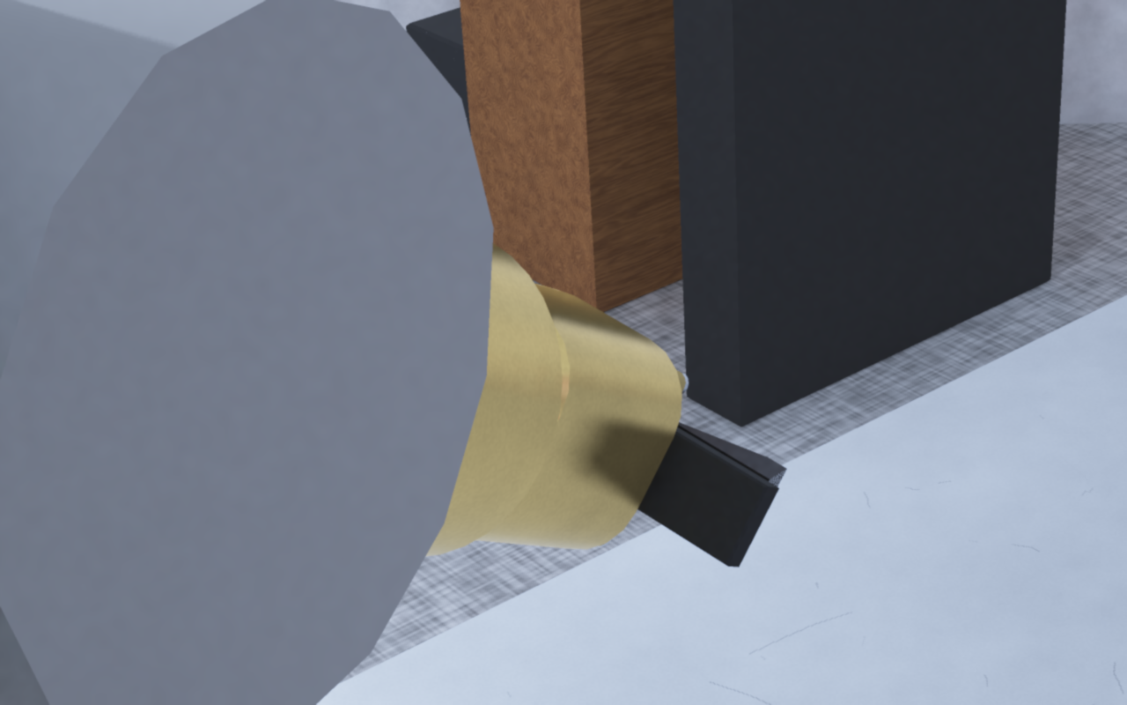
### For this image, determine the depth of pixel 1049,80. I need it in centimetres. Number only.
231.0

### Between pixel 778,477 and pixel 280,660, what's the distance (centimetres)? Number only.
19.6

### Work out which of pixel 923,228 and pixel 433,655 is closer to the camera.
pixel 433,655

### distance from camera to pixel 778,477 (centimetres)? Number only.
47.0

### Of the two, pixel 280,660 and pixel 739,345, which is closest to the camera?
pixel 280,660

